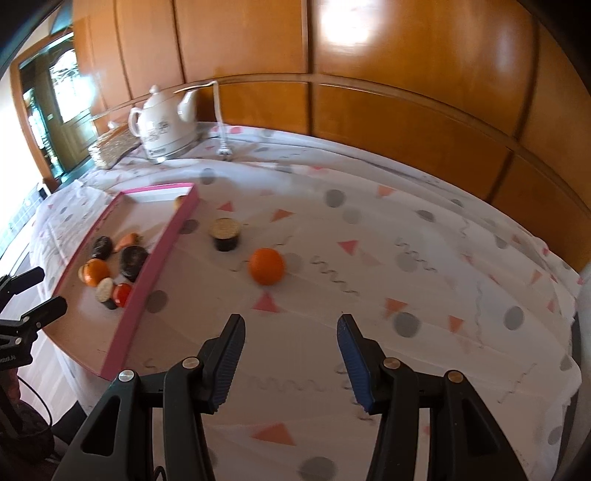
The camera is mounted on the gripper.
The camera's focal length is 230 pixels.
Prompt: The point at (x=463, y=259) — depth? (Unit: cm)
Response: 24.1 cm

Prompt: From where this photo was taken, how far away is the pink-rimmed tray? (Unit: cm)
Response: 22.9 cm

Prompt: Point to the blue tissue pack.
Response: blue tissue pack not visible

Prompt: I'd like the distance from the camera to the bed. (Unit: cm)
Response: not in the image

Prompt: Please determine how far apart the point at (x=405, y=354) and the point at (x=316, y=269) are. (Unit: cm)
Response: 13.7 cm

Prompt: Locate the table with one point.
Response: (x=425, y=296)

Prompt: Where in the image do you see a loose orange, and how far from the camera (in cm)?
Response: (x=267, y=266), 22.8 cm

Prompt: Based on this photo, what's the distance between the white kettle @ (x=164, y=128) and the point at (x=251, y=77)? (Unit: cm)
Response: 22.6 cm

